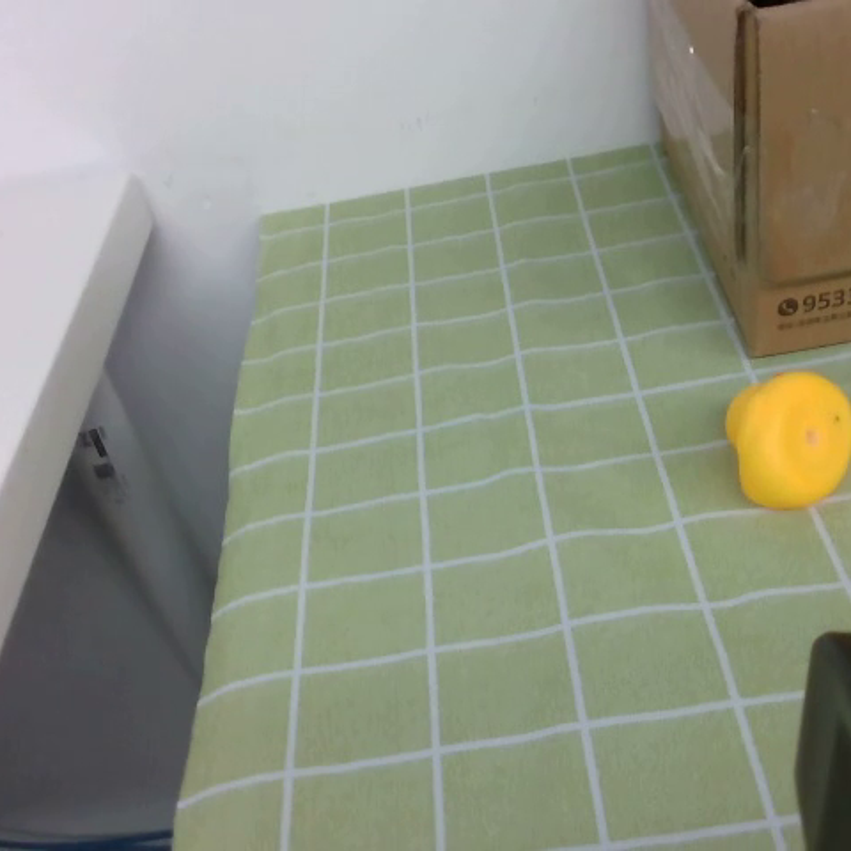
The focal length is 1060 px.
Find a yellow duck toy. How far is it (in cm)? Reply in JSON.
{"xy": [789, 438], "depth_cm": 37.8}
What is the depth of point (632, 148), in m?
0.608
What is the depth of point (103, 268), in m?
0.553
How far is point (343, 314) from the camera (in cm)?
54.1
